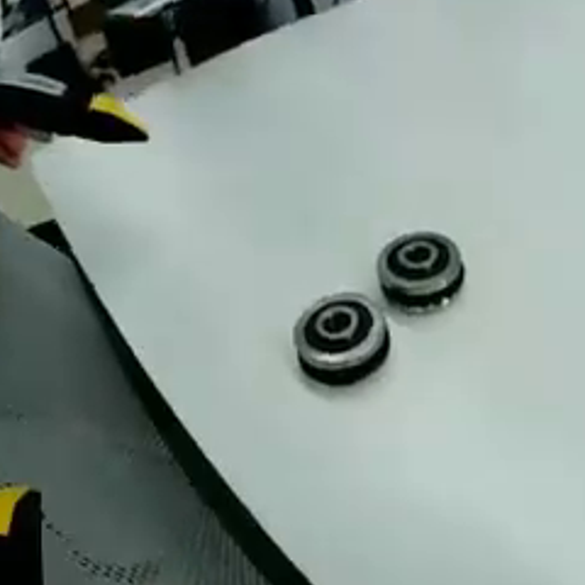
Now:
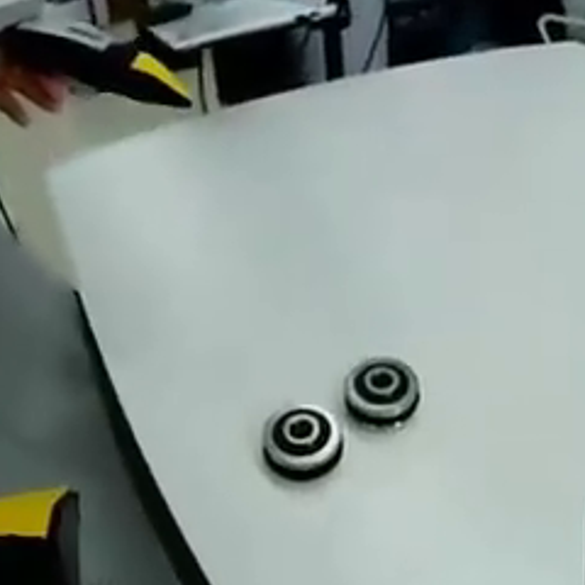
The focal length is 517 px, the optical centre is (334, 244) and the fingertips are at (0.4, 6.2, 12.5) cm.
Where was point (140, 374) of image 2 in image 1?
[149, 321]
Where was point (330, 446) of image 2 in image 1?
[372, 337]
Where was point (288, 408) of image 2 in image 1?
[320, 303]
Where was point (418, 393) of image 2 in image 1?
[461, 263]
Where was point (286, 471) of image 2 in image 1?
[325, 374]
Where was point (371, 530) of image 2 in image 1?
[425, 430]
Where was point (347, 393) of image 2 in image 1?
[382, 275]
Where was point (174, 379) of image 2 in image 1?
[185, 315]
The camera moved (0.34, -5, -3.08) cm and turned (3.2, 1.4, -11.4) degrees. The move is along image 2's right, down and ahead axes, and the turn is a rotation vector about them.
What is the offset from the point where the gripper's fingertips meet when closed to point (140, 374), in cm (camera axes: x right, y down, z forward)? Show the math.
Same point in image 1: (149, 321)
Lens distortion: too large to triangulate
Depth by eye ≈ 31.3 cm
Right of the camera ≈ -12.7 cm
Down from the camera ≈ 8.4 cm
From the fingertips = (right, down, depth) - fingertips = (-12.7, 8.4, 31.3) - (0.4, 6.2, 12.5) = (-13.1, 2.2, 18.8) cm
Between the fingers? no
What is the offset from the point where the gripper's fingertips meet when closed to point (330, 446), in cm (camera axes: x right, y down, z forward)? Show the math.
Same point in image 1: (372, 337)
Lens distortion: too large to triangulate
Depth by eye ≈ 25.4 cm
Right of the camera ≈ -0.2 cm
Down from the camera ≈ 10.5 cm
From the fingertips = (right, down, depth) - fingertips = (-0.2, 10.5, 25.4) - (0.4, 6.2, 12.5) = (-0.6, 4.3, 12.9) cm
Between the fingers? no
